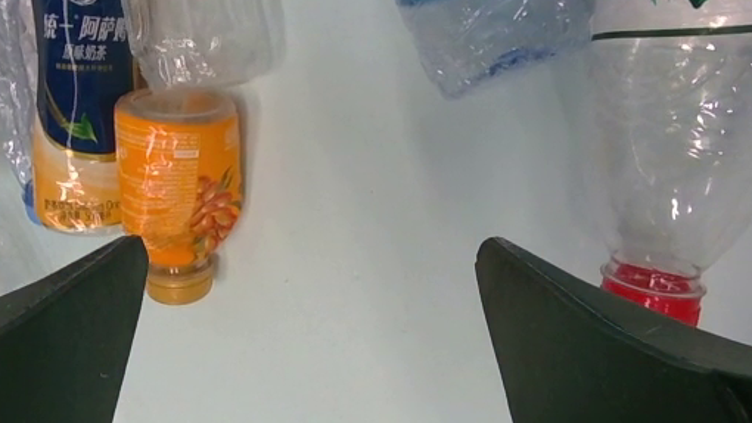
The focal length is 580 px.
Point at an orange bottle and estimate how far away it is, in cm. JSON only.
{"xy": [179, 134], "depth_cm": 28.1}
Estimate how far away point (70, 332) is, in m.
0.105
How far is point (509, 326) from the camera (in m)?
0.127
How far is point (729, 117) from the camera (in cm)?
16.6
